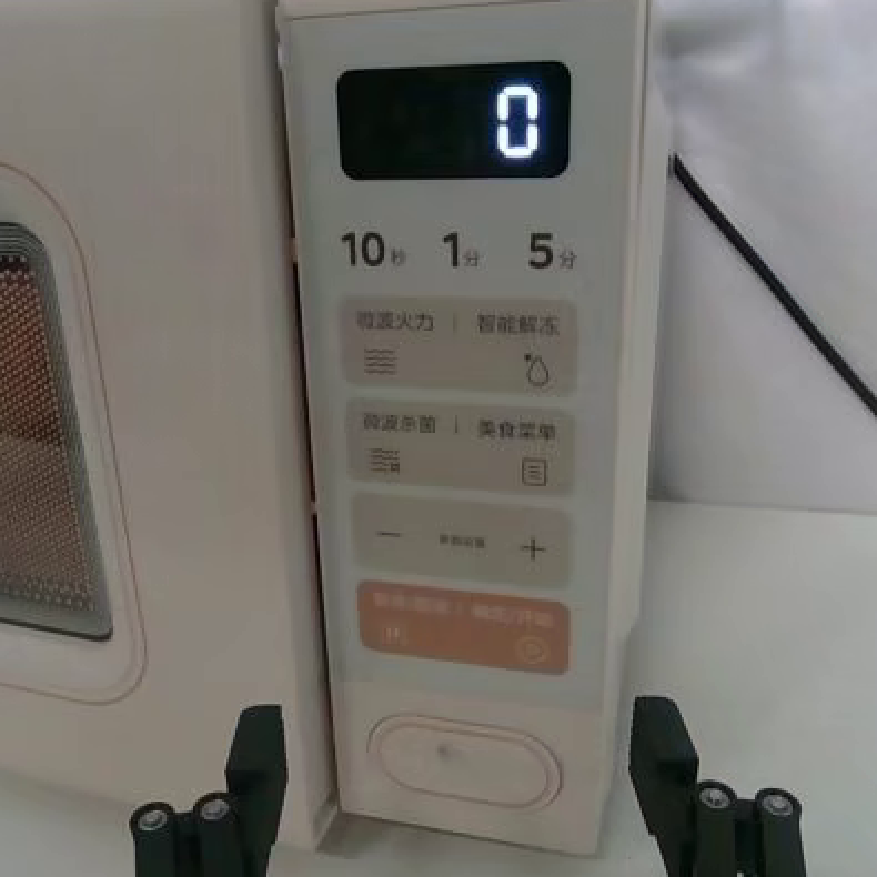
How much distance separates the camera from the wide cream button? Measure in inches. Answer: 10.0 inches.
